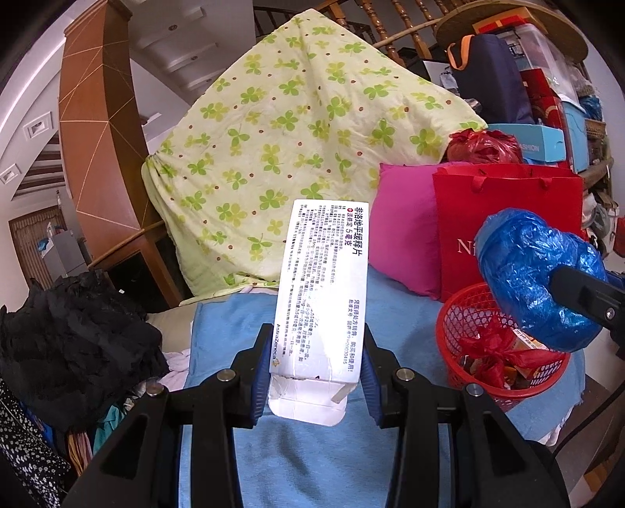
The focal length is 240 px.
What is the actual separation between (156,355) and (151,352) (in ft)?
0.141

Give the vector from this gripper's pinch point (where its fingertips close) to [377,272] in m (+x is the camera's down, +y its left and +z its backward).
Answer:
(-0.021, -0.228, -0.686)

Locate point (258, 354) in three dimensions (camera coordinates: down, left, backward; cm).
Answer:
(3.5, 2.2, -9.1)

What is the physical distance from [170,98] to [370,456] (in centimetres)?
415.8

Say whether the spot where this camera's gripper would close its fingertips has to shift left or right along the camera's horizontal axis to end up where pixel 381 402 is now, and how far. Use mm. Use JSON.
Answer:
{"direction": "right", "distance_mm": 23}

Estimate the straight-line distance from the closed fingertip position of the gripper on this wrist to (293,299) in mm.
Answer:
29

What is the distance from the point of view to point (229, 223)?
1.026m

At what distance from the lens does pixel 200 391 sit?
66 mm

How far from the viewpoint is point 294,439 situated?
14.03 inches

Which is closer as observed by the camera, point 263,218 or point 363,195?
point 363,195

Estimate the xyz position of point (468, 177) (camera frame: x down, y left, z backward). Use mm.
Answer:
(-161, -275, -335)

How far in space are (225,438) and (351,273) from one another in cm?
8.9

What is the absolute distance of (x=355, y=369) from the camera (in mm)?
94

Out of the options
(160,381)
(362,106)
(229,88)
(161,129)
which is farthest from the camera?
(161,129)

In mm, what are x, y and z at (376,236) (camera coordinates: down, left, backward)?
(-101, -203, -732)

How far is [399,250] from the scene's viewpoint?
626mm

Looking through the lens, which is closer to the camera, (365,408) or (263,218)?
(365,408)

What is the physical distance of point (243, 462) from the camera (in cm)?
32.4

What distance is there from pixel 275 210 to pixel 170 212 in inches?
19.94

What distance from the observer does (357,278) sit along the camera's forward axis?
0.373 ft

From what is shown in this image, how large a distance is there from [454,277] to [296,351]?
1.655 ft

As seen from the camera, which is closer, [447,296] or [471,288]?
[471,288]

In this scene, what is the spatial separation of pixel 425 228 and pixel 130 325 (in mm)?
957

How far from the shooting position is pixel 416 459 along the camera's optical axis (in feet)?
0.136

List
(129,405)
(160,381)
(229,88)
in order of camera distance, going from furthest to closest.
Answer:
(229,88) > (160,381) > (129,405)

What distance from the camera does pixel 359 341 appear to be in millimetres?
99

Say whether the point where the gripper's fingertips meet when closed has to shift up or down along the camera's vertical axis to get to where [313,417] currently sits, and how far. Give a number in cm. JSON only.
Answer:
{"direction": "down", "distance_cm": 4.2}
